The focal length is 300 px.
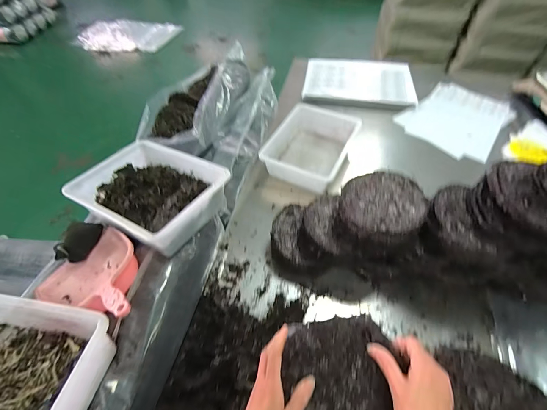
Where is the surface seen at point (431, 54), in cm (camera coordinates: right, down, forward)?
(113.4, -108.0, 212.8)

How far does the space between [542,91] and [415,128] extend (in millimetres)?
565

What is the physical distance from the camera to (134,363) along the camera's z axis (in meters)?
0.61

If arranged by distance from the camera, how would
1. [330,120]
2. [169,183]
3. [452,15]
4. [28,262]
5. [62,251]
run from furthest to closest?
[452,15], [28,262], [330,120], [169,183], [62,251]

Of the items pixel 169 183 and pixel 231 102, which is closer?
pixel 169 183

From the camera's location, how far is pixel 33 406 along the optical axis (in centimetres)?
54.4

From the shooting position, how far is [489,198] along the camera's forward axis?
672mm

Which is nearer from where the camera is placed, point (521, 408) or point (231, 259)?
point (521, 408)

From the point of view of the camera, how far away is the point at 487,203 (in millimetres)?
672

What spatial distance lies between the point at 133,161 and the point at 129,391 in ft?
2.04

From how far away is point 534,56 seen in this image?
2092 millimetres

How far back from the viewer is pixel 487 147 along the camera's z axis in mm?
1215

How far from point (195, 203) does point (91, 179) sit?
1.122 feet

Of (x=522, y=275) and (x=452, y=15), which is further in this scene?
(x=452, y=15)

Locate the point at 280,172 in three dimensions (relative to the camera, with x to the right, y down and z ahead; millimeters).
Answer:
(26, -121, 1106)

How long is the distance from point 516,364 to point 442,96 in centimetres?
115.5

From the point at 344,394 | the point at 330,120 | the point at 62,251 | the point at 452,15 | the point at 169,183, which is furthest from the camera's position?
the point at 452,15

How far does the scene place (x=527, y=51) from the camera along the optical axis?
2.08m

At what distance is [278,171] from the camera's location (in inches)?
43.45

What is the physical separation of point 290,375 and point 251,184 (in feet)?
2.52

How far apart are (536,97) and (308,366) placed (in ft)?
5.26

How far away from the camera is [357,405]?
0.40m

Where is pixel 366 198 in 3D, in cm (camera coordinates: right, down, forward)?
(23.4, -1.5, 74.6)
